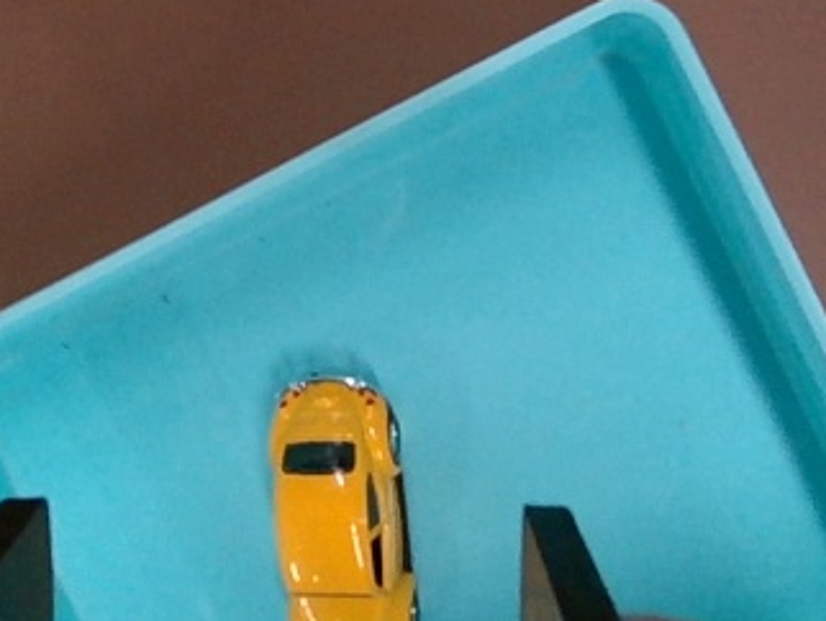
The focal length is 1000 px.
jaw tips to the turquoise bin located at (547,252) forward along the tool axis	188 mm
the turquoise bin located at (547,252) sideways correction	79 mm to the right
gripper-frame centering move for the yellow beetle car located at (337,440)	5 mm to the right / 50 mm down
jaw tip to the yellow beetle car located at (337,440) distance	182 mm
